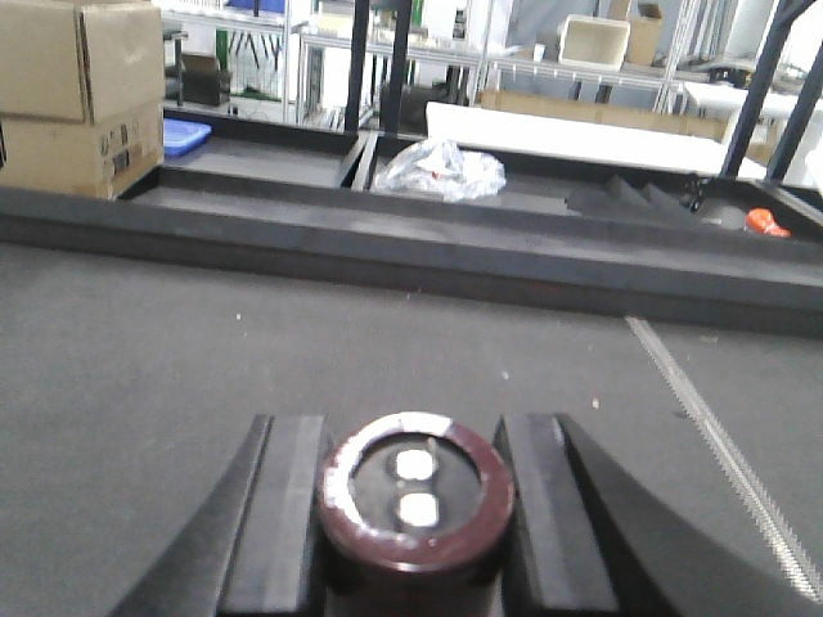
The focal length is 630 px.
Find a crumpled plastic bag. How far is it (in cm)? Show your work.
Pixel: (440, 169)
Edge pixels: (388, 162), (505, 177)
Size in the image = √((505 - 388)² + (177 - 162)²) = 118 px
True size ≈ 28.3 cm
Depth = focal length · true size / size in the image = 630 · 28.3 / 118 = 151.1 cm
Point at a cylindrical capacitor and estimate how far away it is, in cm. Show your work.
Pixel: (414, 494)
Edge pixels: (319, 514), (511, 514)
Size in the image = 511 - 319 = 192 px
True size ≈ 2.6 cm
Depth = focal length · true size / size in the image = 630 · 2.6 / 192 = 8.5 cm
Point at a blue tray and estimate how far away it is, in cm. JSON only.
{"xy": [187, 135], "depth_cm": 159.6}
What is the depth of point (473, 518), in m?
0.09
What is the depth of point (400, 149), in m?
1.66
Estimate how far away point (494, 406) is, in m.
0.62
